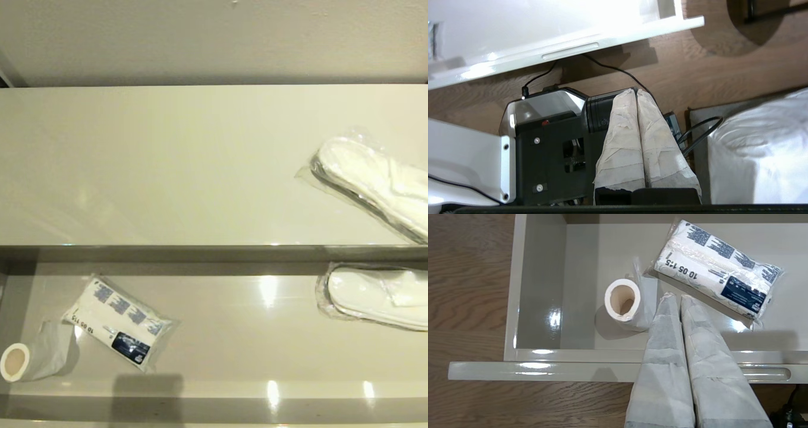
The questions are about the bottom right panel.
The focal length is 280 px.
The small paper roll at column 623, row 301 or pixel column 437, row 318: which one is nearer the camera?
the small paper roll at column 623, row 301

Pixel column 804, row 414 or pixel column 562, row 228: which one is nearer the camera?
pixel column 562, row 228

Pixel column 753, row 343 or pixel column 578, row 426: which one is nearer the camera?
pixel column 753, row 343

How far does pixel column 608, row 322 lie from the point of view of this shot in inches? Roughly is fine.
around 20 inches

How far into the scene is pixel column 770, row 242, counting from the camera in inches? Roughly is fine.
around 19 inches

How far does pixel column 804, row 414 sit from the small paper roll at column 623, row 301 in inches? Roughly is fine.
around 28 inches

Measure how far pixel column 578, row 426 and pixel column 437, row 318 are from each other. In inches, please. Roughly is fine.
around 23 inches

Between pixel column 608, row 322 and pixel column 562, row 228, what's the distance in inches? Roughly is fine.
around 7 inches

